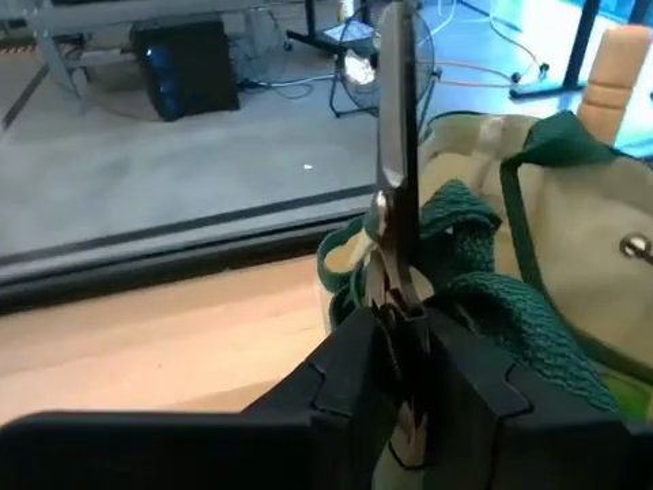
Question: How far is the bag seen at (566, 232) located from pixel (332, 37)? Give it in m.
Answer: 3.208

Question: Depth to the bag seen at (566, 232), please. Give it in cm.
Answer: 15.8

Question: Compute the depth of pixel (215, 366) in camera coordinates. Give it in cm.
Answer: 26.4

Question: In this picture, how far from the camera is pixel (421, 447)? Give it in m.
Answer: 0.092

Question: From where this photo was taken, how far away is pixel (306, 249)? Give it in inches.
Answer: 13.1

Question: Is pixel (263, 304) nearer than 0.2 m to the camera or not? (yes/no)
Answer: No.

